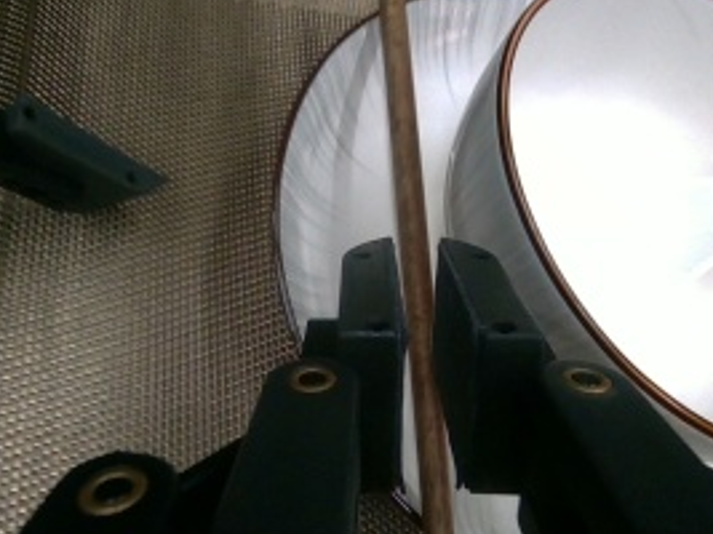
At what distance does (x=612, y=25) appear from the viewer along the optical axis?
0.454 ft

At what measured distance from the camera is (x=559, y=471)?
0.065 m

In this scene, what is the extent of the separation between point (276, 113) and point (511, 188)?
0.101 m

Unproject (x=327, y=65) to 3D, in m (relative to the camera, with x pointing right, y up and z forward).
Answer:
(-0.008, 0.053, 0.153)

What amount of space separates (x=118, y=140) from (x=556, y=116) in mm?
118

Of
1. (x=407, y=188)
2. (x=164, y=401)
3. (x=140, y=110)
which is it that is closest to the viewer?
(x=407, y=188)

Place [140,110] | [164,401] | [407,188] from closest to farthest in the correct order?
[407,188] < [164,401] < [140,110]

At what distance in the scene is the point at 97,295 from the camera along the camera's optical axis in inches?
5.82

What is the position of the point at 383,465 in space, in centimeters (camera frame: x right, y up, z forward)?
(0.4, -2.7, 7.9)

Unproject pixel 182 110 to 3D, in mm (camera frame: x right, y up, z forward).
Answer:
(-52, 47, 175)

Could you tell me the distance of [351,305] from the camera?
0.277 ft

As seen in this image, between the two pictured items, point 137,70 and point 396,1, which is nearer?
point 396,1

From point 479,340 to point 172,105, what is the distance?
13.5 centimetres

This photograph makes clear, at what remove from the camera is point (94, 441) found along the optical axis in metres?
0.136

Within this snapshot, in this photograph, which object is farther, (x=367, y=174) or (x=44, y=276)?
(x=367, y=174)

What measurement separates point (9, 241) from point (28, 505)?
0.064 meters

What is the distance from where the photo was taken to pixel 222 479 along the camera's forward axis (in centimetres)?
6.8

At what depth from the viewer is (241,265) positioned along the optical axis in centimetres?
16.2

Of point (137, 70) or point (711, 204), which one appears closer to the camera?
point (711, 204)

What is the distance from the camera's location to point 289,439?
62mm

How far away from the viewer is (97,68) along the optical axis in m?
0.171

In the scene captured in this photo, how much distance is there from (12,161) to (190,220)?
0.051 m

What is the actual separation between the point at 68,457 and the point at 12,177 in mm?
64
